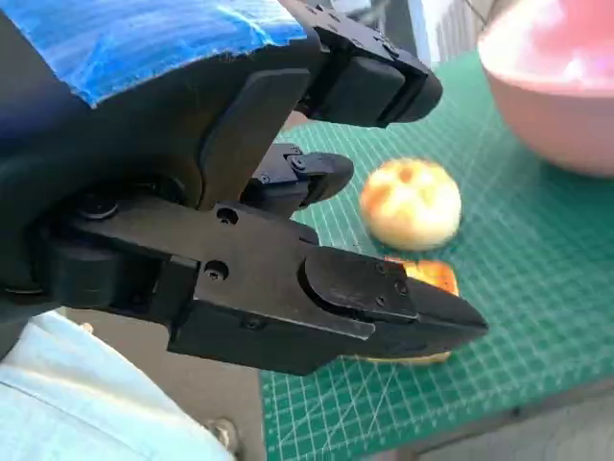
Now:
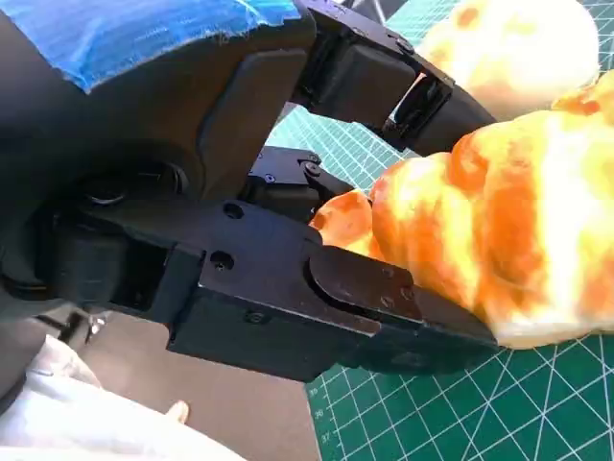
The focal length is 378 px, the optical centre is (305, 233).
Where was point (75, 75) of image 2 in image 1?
moved
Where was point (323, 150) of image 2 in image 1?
hidden
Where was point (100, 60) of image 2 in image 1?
moved
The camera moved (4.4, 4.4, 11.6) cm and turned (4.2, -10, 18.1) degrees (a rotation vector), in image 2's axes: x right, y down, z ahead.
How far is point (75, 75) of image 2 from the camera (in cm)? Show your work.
Same point in image 1: it moved, so can't triangulate
Depth by eye: about 5.0 cm
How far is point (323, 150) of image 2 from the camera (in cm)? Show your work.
Same point in image 1: hidden, so can't triangulate
Depth by eye: about 28.4 cm
